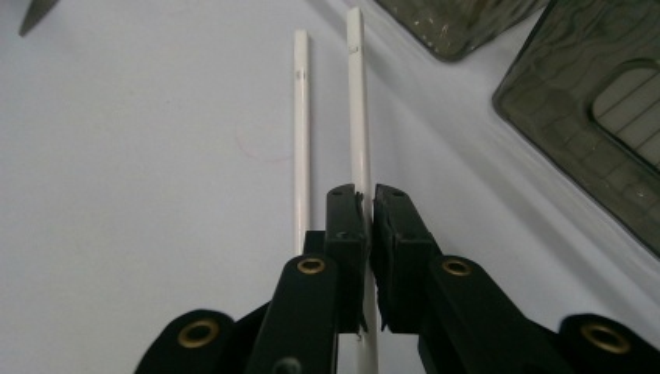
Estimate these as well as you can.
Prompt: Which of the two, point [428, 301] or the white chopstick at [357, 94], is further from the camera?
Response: white chopstick at [357, 94]

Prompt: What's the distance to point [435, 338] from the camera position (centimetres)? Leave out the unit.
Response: 6.6

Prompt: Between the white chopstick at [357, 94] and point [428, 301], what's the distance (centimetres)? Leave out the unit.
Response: 7.3

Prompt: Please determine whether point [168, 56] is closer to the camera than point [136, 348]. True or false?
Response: False.

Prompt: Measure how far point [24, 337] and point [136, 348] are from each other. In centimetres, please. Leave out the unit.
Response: 4.8

